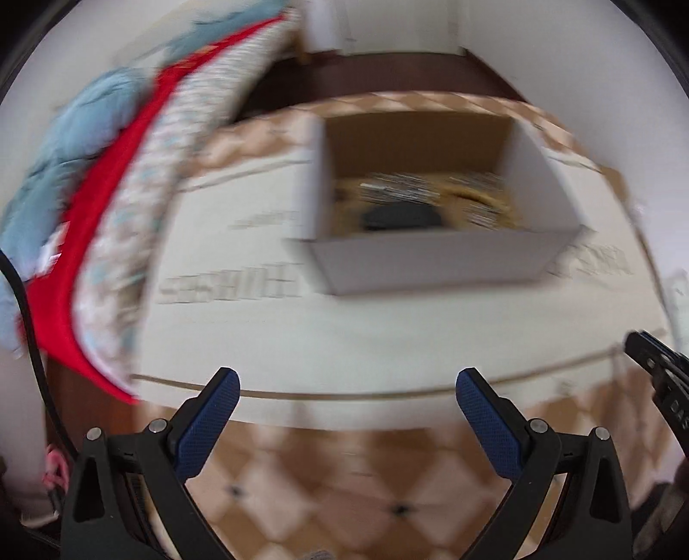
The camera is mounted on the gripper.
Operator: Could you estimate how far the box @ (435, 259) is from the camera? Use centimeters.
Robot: 14.4 cm
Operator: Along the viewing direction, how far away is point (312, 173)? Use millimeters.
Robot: 146 mm
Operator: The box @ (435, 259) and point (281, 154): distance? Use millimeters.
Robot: 221 mm
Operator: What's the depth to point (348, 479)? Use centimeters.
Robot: 14.0 cm
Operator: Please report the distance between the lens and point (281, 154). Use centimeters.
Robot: 26.4 cm
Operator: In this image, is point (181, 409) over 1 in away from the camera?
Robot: Yes
